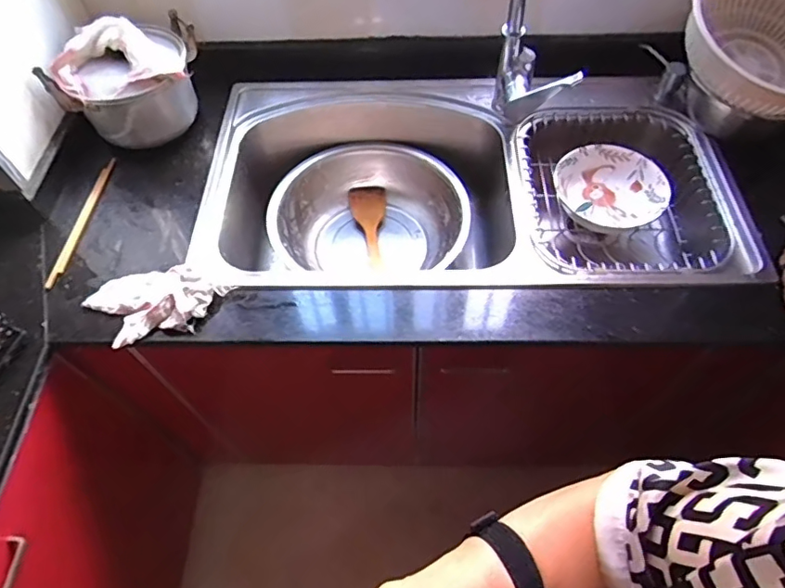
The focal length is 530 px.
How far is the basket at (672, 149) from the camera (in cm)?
88.4
